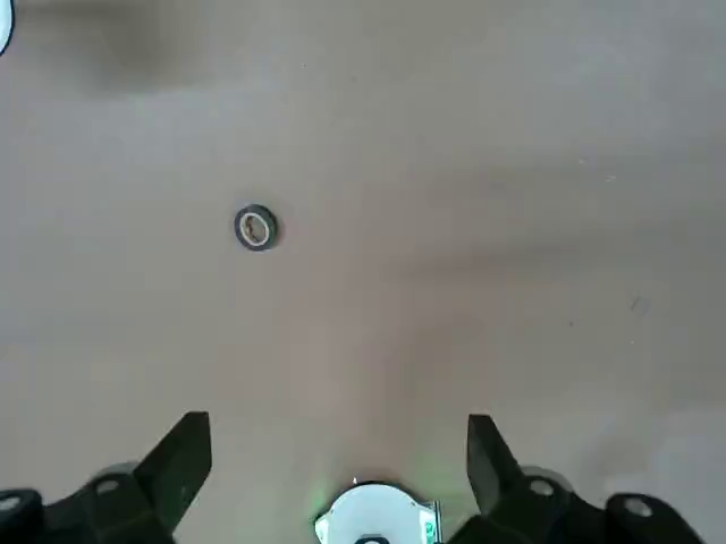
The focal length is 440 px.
Q1. Of pixel (125, 391) and pixel (140, 121), which has the smaller depth? Answer in JSON.
A1. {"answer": "pixel (140, 121)"}

Q2. Pixel (84, 211) is how far from the camera (inches)? A rough figure will do. Answer in JSON.
A2. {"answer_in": 21}

Q3. Estimate the distance between the camera and pixel (558, 376). Report lengths in inches. A rough figure will do. Answer in JSON.
A3. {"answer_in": 24}

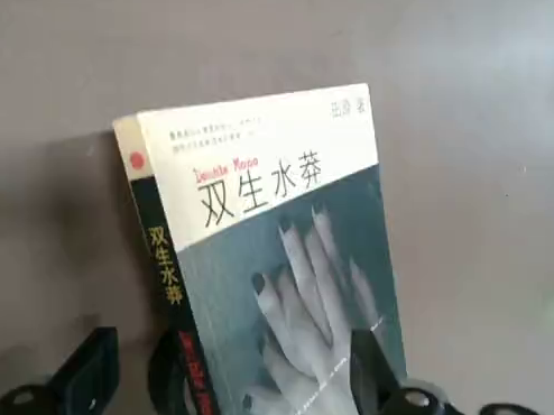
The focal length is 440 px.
Q4. Of pixel (9, 113) and pixel (120, 73), which has the smaller depth? Answer in JSON.
A4. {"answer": "pixel (9, 113)"}

Q5. Pixel (436, 144) is how far from the camera (inches)? A rough figure will do. Answer in JSON.
A5. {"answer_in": 14}

Q6. Estimate the distance between the camera and pixel (467, 404). Report lengths in inches. A rough figure will do. Answer in JSON.
A6. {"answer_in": 16}

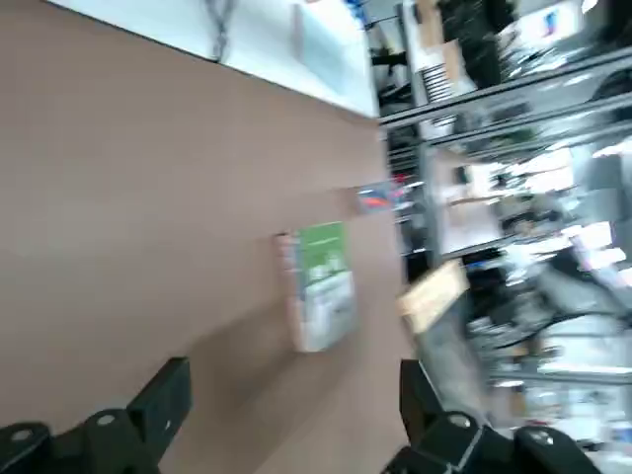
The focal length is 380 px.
Q7. Of pixel (186, 73) and pixel (404, 433), which has the smaller depth? Answer in JSON.
A7. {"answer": "pixel (186, 73)"}

Q8. Pixel (11, 305) is how far from the camera (inches)? A rough figure will do. Answer in JSON.
A8. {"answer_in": 14}

Q9. Estimate the distance between the camera and pixel (97, 241). Report lengths in inches. A rough figure will do. Answer in JSON.
A9. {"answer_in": 17}

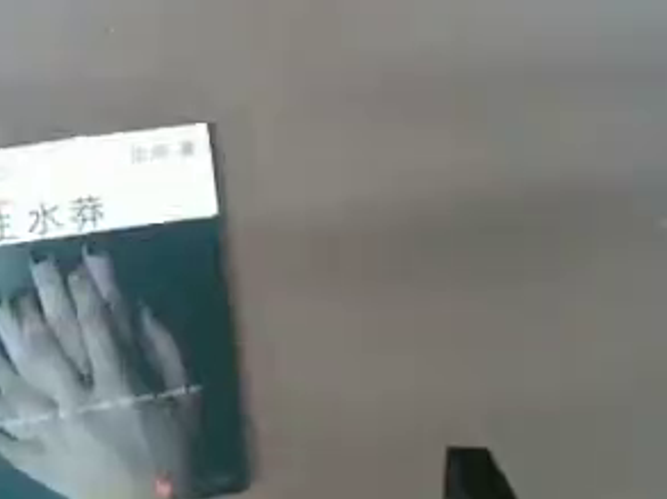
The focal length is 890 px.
Q10. Pixel (201, 333) is how far from the camera (inches)? A rough figure will do. Answer in JSON.
A10. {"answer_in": 19}

Q11. Estimate the distance between the camera and pixel (85, 345). Report lengths in inches. A rough figure will do. Answer in JSON.
A11. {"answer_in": 18}

